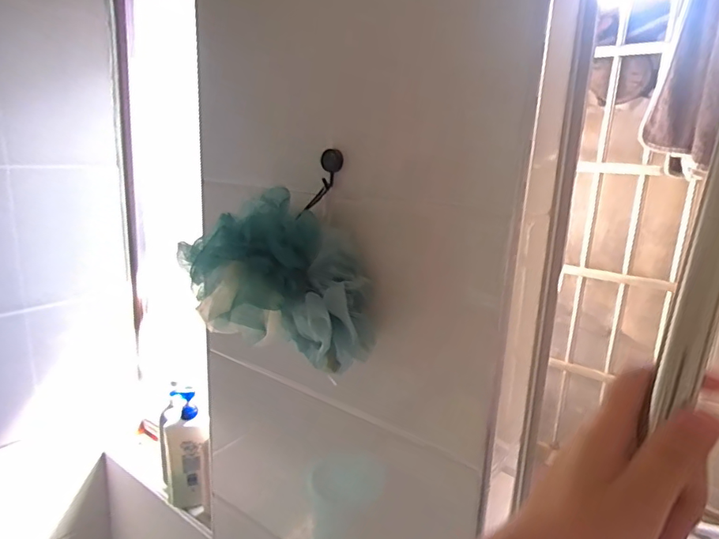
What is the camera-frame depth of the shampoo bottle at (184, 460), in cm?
101.3
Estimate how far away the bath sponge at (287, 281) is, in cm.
57.0
